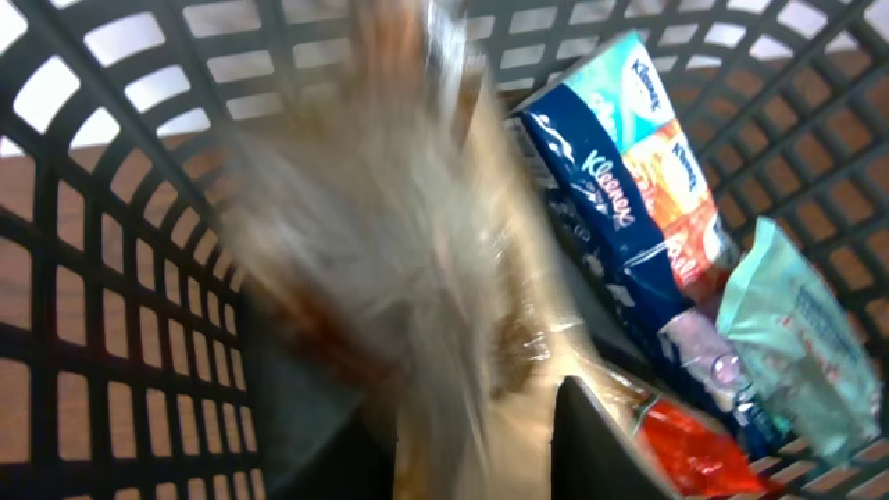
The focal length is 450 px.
jaw alignment to the basket at (113,220) ... left 13.5 centimetres, up 0.4 centimetres
the teal packet at (782,321) sideways distance from gripper ... right 17.4 centimetres
the basket at (113,220) approach depth from fingertips ... 9.7 centimetres
tool tip to the teal packet at (782,321) along axis ... 12.1 centimetres
